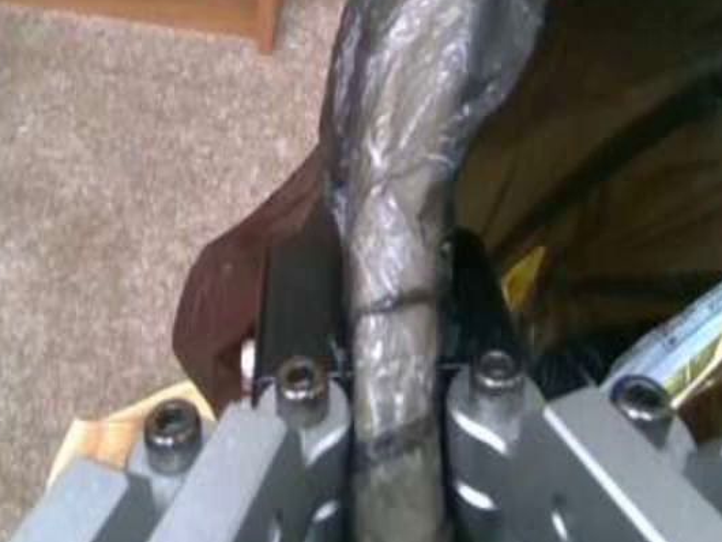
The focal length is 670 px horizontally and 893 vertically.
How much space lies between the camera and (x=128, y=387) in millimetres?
428

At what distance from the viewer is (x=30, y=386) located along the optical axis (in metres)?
0.42

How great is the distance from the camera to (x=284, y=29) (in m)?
0.60

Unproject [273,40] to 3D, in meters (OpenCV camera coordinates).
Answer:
(-0.080, -0.155, 0.582)

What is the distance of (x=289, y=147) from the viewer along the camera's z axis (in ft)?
1.76

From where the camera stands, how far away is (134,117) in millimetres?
533

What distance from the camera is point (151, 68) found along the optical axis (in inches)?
22.02

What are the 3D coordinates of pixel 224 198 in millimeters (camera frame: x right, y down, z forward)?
(-107, -43, 508)

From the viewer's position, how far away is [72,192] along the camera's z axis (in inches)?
19.28

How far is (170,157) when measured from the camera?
51.9cm

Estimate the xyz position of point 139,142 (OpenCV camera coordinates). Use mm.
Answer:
(-180, -78, 522)

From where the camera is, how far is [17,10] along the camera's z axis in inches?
22.44
